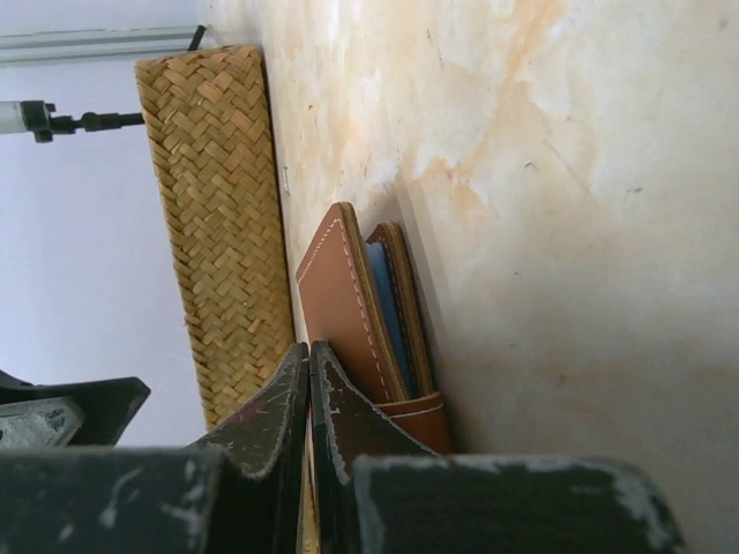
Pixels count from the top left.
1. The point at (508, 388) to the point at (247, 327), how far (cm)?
It's about 21.8 cm.
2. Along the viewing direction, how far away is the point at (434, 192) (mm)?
About 102 mm.
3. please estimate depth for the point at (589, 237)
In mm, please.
Estimated at 64 mm.
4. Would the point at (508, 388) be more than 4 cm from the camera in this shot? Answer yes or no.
yes
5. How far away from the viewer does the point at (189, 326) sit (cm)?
About 27.6 cm from the camera.
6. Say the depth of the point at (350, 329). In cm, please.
About 11.8 cm from the camera.
